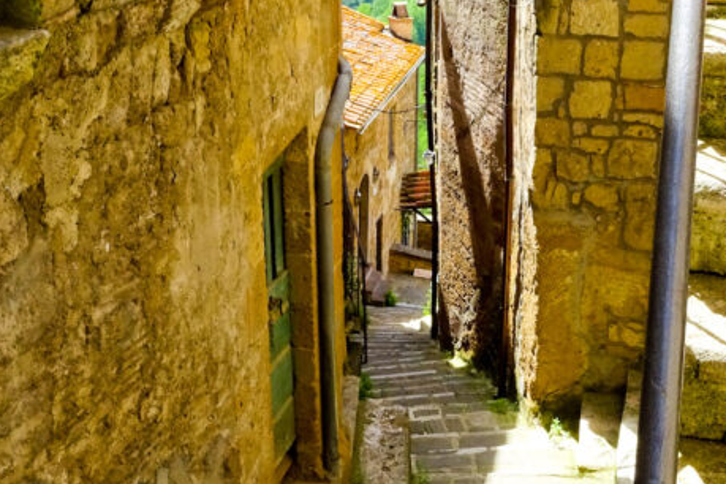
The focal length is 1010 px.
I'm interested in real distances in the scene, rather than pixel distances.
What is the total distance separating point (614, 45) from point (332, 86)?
2450mm

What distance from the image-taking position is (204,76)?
3.58m

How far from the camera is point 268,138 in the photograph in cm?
443

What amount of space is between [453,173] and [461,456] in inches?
140

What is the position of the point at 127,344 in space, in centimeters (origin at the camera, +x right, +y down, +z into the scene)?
(-72, 31, 311)

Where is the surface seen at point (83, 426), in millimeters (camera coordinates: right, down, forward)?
(-798, 526, 2889)

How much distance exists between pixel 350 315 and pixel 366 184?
7724 millimetres

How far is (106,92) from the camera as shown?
2856 millimetres

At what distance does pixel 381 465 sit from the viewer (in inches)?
286

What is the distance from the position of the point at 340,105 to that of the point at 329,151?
0.38 meters

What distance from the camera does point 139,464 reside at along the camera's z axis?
10.8 feet

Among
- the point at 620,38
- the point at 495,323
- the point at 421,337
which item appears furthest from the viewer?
the point at 421,337

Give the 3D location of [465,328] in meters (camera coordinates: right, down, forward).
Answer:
(1.08, 0.91, 10.66)

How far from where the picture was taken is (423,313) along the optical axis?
1571cm

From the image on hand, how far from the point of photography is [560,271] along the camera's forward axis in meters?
7.82

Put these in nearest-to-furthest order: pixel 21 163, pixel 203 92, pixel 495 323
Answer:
pixel 21 163, pixel 203 92, pixel 495 323

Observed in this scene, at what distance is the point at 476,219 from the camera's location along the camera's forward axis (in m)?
9.86

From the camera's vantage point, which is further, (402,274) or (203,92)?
(402,274)

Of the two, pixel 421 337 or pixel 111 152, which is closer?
pixel 111 152

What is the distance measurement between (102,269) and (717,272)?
1686 mm

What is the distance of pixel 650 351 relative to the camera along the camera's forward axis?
1339 mm

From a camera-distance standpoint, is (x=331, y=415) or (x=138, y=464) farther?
(x=331, y=415)

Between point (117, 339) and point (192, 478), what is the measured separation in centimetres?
88
